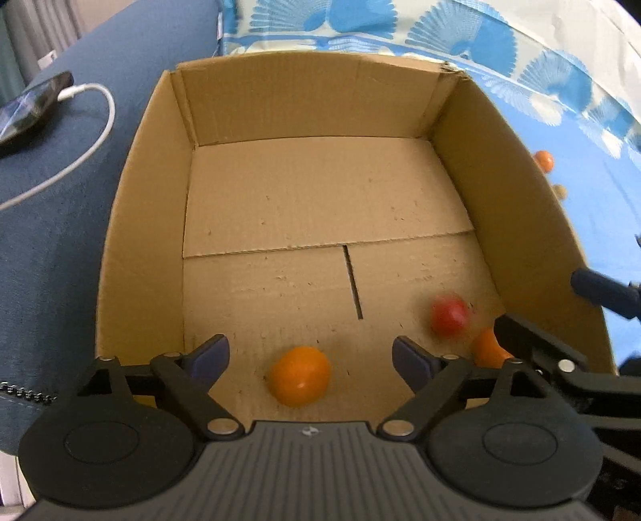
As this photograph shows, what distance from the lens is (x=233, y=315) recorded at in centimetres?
21.5

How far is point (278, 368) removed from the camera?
174mm

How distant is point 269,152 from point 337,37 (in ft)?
1.226

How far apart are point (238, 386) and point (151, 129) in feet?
0.627

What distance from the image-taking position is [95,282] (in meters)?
0.164

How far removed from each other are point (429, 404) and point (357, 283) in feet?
0.553

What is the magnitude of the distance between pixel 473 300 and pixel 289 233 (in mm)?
170

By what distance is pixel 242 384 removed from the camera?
0.193 meters

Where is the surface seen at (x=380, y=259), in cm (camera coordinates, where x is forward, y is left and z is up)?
(24.5, -5.6, 0.7)

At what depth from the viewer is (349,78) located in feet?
0.764

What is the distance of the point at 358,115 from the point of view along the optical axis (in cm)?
27.5

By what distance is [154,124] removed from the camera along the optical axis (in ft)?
0.565

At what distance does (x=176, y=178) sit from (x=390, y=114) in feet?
0.722

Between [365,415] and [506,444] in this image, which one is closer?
[506,444]

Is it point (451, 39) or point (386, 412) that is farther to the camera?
point (451, 39)

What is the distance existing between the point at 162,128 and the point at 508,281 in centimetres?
31.1

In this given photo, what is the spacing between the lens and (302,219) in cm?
25.4

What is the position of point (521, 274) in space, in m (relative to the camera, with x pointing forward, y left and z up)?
(0.203, -0.173, -0.006)

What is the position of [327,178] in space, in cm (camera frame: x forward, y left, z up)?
(27.4, -1.3, 8.4)

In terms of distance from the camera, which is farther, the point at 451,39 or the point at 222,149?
the point at 451,39

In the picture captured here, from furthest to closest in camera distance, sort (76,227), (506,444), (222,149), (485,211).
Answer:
(222,149) → (485,211) → (76,227) → (506,444)

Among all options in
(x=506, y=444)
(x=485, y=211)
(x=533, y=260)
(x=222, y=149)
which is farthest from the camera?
(x=222, y=149)

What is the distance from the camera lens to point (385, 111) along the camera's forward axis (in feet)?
0.888
